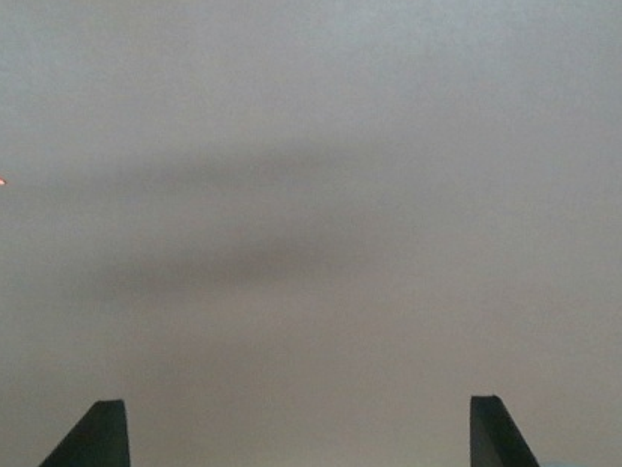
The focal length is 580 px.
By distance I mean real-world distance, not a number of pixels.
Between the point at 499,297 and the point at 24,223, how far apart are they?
1.711 ft

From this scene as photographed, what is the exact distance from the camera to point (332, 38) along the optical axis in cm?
56.2

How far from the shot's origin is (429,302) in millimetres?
637

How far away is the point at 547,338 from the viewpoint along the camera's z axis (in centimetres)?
63.9

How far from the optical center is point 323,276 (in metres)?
0.638

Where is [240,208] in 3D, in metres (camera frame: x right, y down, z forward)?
(-0.074, -0.027, 0.622)

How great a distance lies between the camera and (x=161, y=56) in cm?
58.0

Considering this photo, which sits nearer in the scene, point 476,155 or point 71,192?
point 476,155

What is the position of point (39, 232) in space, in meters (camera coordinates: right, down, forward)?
(-0.294, -0.002, 0.648)

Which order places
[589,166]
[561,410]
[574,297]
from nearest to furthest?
[589,166], [574,297], [561,410]

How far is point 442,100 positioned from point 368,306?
0.235 m

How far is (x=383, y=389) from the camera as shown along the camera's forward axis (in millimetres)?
674

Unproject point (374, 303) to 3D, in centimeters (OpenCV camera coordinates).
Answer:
(7.0, 7.6, 64.2)

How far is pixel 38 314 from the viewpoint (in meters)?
0.678

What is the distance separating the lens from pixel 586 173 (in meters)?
0.582

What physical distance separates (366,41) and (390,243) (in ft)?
0.689

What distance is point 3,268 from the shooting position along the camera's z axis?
66.4cm

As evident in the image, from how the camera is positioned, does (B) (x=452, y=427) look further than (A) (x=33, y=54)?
Yes

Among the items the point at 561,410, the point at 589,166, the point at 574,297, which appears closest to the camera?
the point at 589,166

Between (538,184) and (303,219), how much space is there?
0.247m

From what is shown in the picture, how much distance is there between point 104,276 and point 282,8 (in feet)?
1.140

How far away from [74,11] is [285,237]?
311 mm

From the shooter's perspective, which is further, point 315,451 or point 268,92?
point 315,451
